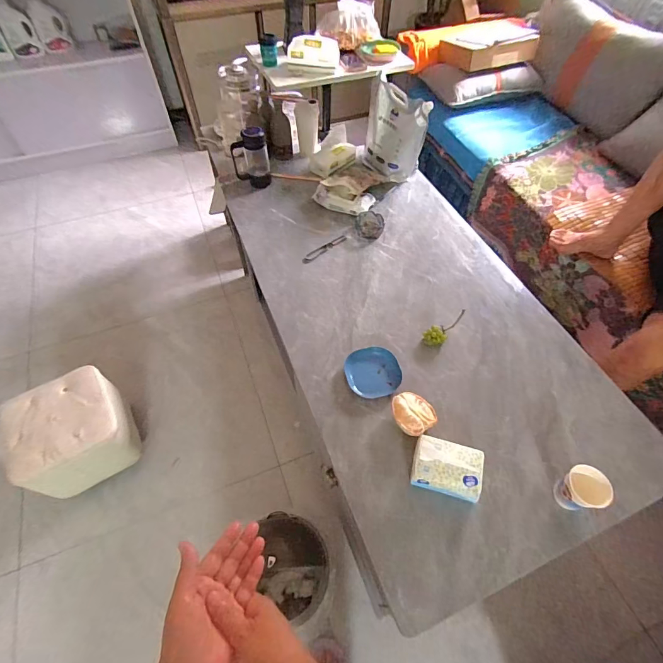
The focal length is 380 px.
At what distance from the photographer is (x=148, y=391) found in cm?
140.8

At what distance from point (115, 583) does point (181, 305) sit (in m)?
1.05

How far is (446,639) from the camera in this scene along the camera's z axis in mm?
1000

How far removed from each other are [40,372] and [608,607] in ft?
6.67

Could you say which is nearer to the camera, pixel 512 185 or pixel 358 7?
pixel 358 7

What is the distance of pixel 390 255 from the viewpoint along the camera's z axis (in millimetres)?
1123

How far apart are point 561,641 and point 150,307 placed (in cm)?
183.9

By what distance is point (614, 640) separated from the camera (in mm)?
1021

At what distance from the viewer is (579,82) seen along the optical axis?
1.61 meters

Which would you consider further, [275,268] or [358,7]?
[358,7]

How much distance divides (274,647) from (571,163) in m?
1.80

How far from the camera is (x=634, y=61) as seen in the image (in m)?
1.44

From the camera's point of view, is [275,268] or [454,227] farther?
[454,227]

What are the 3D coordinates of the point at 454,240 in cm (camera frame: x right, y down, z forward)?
(38.5, -28.4, 117.7)

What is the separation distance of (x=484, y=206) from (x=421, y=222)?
52.6cm

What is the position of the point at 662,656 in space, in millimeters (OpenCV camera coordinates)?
(861, 847, 983)

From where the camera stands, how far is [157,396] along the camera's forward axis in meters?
1.38

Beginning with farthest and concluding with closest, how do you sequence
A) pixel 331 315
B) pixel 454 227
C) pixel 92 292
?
pixel 92 292, pixel 454 227, pixel 331 315

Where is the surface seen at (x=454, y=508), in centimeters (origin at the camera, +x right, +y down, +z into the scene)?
(24.1, 34.8, 74.2)

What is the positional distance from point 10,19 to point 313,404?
2333 millimetres

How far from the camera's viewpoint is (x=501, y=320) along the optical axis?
100.3 centimetres

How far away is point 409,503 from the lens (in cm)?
74.8

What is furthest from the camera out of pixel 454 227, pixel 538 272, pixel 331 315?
pixel 538 272
